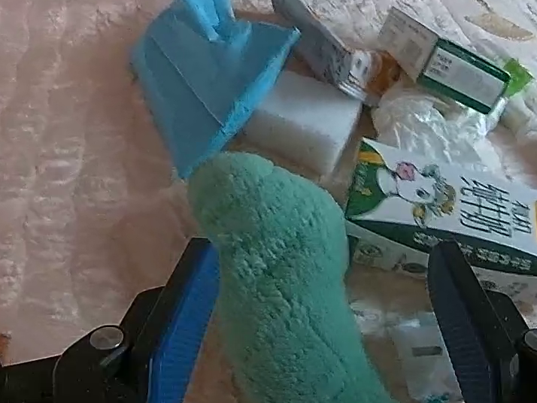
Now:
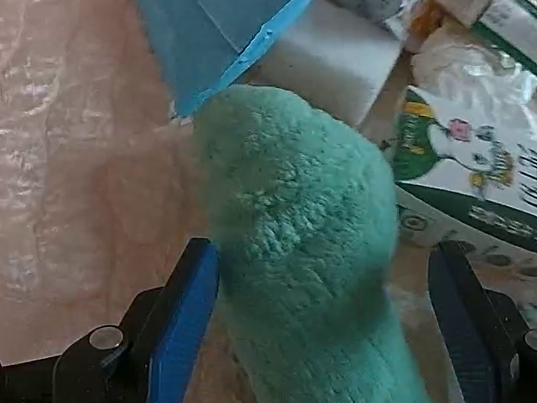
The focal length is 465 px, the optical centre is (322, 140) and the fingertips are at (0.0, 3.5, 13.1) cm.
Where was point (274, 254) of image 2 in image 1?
[248, 278]
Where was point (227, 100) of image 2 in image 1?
[209, 165]
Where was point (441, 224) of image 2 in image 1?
[392, 250]
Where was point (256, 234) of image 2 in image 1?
[234, 264]
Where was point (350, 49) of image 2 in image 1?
[314, 112]
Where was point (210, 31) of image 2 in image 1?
[199, 108]
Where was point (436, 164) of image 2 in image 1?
[383, 201]
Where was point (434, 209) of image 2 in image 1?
[384, 238]
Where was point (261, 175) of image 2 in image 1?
[235, 220]
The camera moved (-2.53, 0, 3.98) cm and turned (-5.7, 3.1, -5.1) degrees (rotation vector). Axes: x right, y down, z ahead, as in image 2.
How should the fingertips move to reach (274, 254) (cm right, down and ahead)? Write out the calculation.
Same point in image 1: (248, 278)
Lens distortion: small
Without the rotation = (248, 278) rotated by (5.7, -3.1, 5.1) degrees = (214, 222)
Shift in x = 214 - 274 = -60 px
Pixels from centre = 214 - 322 = -108 px
Depth = (focal length * move right - pixels from centre * move ahead) / shift = (465 * (-2.53) - (-108) * 3.98) / (-60) = (-1176.45 - (-429.84)) / (-60) = -746.61 / (-60) = 12.4 cm
Right of the camera = (x - centre x) * depth / focal length = (274 - 322) * 12.4 / 465 = -1.3 cm
Down from the camera = (y - centre y) * depth / focal length = (254 - 140) * 12.4 / 465 = 3.0 cm
From the fingertips = (right, down, depth) - fingertips = (-1.3, 3.0, 12.4) - (0.0, 3.5, 13.1) = (-1.3, -0.5, -0.7) cm
If I closed now, would that point be between the fingertips? yes
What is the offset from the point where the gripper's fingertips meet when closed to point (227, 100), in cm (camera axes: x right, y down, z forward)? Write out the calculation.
Same point in image 1: (209, 165)
Lens distortion: small
Without the rotation = (209, 165) rotated by (5.7, -3.1, 5.1) degrees = (182, 107)
Shift in x = 182 - 227 = -45 px
Pixels from centre = 182 - 322 = -140 px
Depth = (focal length * move right - pixels from centre * move ahead) / shift = (465 * (-2.53) - (-140) * 3.98) / (-45) = (-1176.45 - (-557.2)) / (-45) = -619.25 / (-45) = 13.8 cm
Right of the camera = (x - centre x) * depth / focal length = (227 - 322) * 13.8 / 465 = -2.8 cm
Down from the camera = (y - centre y) * depth / focal length = (100 - 140) * 13.8 / 465 = -1.2 cm
From the fingertips = (right, down, depth) - fingertips = (-2.8, -1.2, 13.8) - (0.0, 3.5, 13.1) = (-2.8, -4.7, 0.7) cm
If I closed now, would that point be between the fingertips? no
